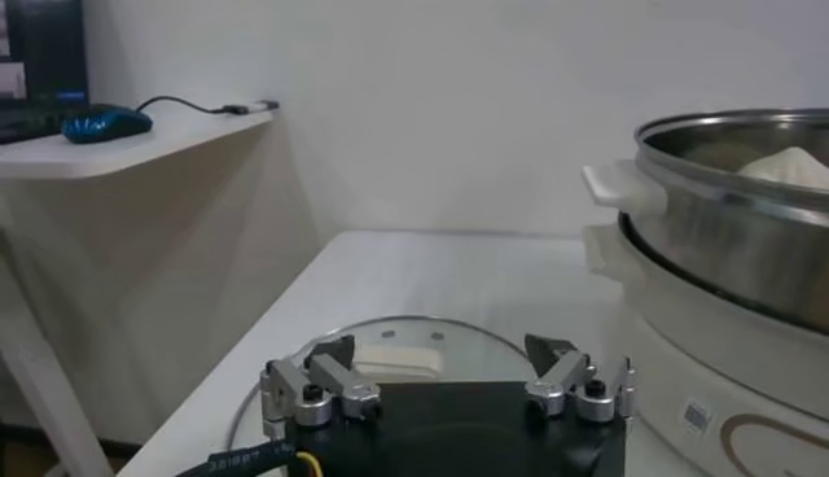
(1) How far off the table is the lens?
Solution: The camera is at 29.6 centimeters.
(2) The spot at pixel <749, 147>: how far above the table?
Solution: Its height is 18.7 centimeters.
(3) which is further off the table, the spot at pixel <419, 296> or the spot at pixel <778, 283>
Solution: It's the spot at pixel <778, 283>.
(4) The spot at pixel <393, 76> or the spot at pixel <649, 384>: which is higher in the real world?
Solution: It's the spot at pixel <393, 76>.
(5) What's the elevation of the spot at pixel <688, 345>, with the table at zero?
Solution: Its height is 9.8 centimeters.
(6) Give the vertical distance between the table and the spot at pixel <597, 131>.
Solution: It's 16.1 centimeters up.
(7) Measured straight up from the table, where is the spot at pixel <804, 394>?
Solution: It's 10.6 centimeters up.
